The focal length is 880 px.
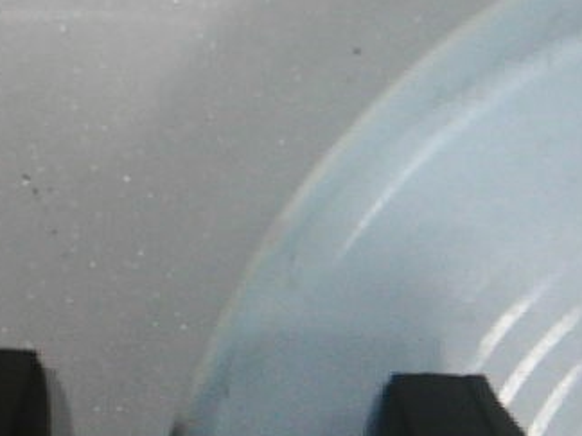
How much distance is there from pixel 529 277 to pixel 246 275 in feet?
0.137

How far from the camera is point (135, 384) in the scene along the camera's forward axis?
0.420 feet

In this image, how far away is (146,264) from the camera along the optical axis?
125mm

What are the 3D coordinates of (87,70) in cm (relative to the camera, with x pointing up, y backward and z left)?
(2.0, -11.9, 2.8)

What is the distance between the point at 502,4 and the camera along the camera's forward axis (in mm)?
127

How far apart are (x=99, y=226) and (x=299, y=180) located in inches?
1.15

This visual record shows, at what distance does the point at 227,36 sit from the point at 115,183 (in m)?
0.026

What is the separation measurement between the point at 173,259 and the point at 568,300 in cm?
5.9

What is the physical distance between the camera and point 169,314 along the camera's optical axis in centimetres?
12.7

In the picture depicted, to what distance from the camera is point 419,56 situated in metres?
0.127

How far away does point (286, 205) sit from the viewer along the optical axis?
0.127 meters

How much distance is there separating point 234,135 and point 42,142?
0.088ft

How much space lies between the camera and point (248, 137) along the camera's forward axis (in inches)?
4.90

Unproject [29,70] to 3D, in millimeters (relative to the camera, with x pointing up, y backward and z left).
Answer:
(20, -118, 35)

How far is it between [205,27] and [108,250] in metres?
0.034

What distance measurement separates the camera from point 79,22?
11.8cm

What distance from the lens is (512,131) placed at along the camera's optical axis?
129 mm

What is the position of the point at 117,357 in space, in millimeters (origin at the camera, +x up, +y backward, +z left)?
(-20, -127, 25)
